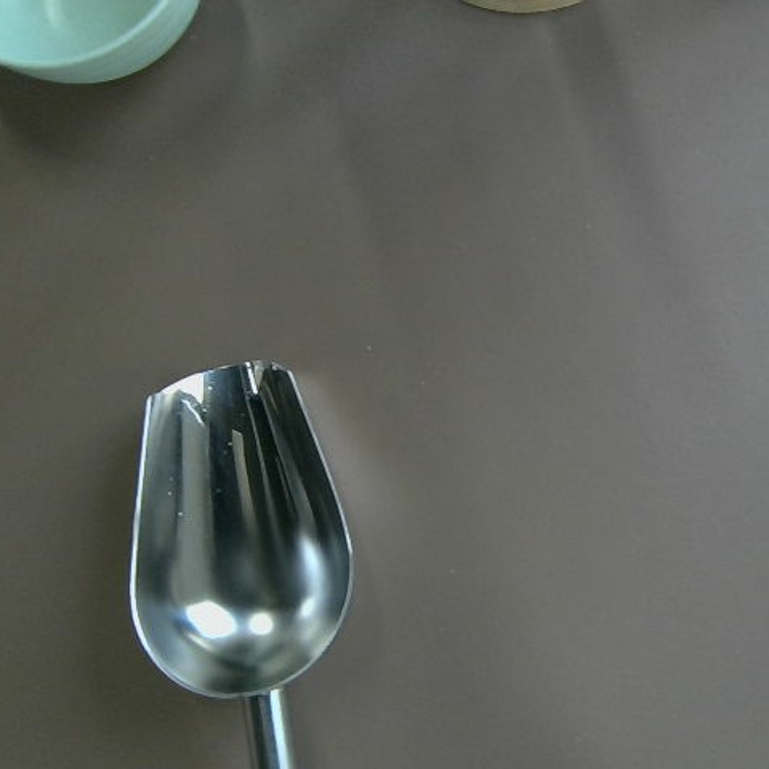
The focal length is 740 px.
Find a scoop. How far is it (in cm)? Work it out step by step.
Position in the image: (241, 583)
Edges: (231, 695), (257, 363)
Apparent size = sqrt((257 - 231)^2 + (695 - 363)^2) = 333 px
True size ≈ 14.9 cm
Distance = focal length * true size / apparent size = 740 * 14.9 / 333 = 33.1 cm
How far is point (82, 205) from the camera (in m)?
0.37
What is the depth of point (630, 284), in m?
0.36
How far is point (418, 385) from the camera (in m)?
0.36
